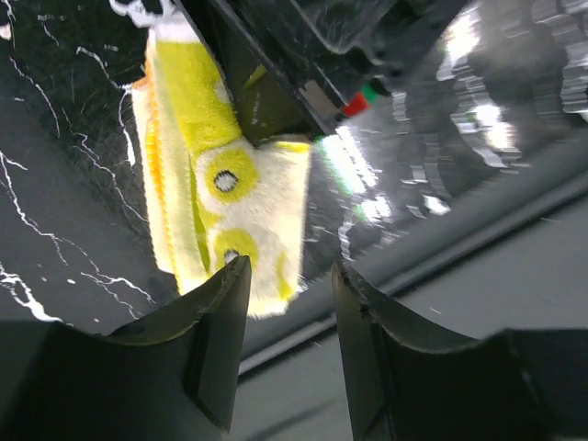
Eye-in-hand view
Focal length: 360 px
Give me the depth of the spot at pixel (491, 310).
[A] 9.6 inches [B] 5.9 inches [C] 15.8 inches
=> [A]
Can you tell how far the spot at pixel (381, 356) is from the camera?
[A] 2.8 inches [B] 1.9 inches [C] 4.1 inches [D] 1.3 inches
=> [A]
How far away does the spot at pixel (116, 420) sit from the point where this was shot?
[A] 1.9 inches [B] 2.9 inches
=> [A]
Between the spot at pixel (184, 204) and the spot at pixel (408, 60), which is further from where the shot was taken?
[A] the spot at pixel (184, 204) [B] the spot at pixel (408, 60)
=> [A]
which is nearer, the spot at pixel (549, 32) or the spot at pixel (312, 408)
[A] the spot at pixel (549, 32) [B] the spot at pixel (312, 408)
=> [A]
